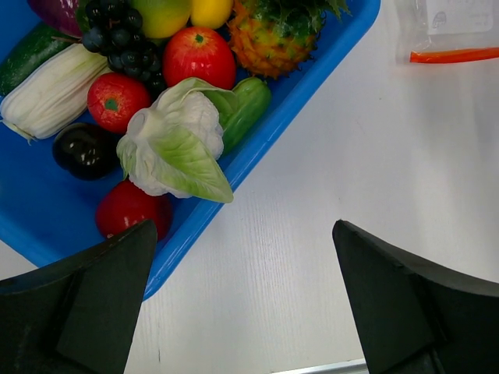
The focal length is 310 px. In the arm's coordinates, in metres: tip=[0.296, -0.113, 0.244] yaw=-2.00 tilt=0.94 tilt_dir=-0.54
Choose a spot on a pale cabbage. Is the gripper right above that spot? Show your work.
Pale cabbage: at (175, 140)
Going straight down, the gripper lands at: (221, 217)
Error right in the image ≈ -0.046 m
Error up in the image ≈ 0.066 m
Image right, in the arm's axes = (cos(yaw), sin(yaw)) = (cos(-2.00), sin(-2.00)) = (-0.416, -0.909)
Image up, in the arm's axes = (-sin(yaw), cos(yaw)) = (0.909, -0.416)
Move = error right · image right + error up · image up = -0.046 · (-0.416, -0.909) + 0.066 · (0.909, -0.416) = (0.079, 0.014) m
Goal = tip + move = (0.296, -0.113) + (0.079, 0.014) = (0.375, -0.099) m
Length of the move = √(0.079² + 0.014²) = 0.080 m
Lined up (within 0.02 m)? 0.080 ≥ 0.02, so no
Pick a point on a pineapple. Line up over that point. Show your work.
Pineapple: at (273, 35)
Going straight down, the gripper lands at: (221, 217)
Error right in the image ≈ 0.042 m
Error up in the image ≈ 0.181 m
Image right, in the arm's axes = (cos(yaw), sin(yaw)) = (cos(-2.00), sin(-2.00)) = (-0.416, -0.909)
Image up, in the arm's axes = (-sin(yaw), cos(yaw)) = (0.909, -0.416)
Move = error right · image right + error up · image up = 0.042 · (-0.416, -0.909) + 0.181 · (0.909, -0.416) = (0.147, -0.113) m
Goal = tip + move = (0.296, -0.113) + (0.147, -0.113) = (0.443, -0.226) m
Length of the move = √(0.147² + (-0.113)²) = 0.185 m
Already lined up (within 0.02 m)? 0.185 ≥ 0.02, so no
